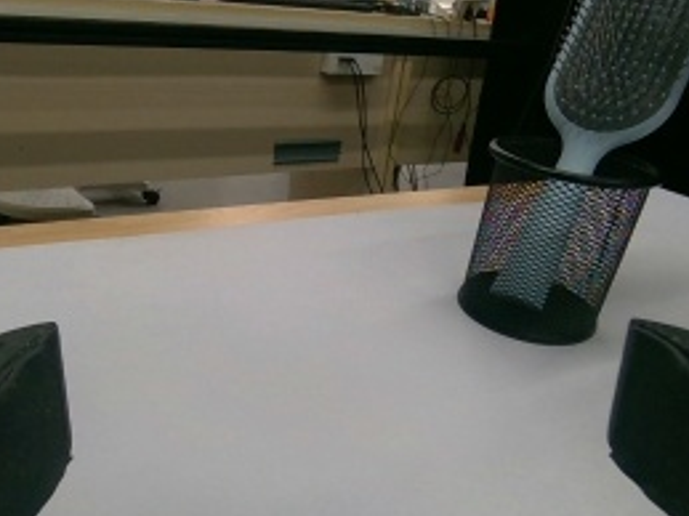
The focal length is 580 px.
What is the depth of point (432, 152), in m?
1.781
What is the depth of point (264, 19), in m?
1.354
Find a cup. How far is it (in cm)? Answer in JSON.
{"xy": [544, 261], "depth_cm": 31.0}
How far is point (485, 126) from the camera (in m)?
1.417
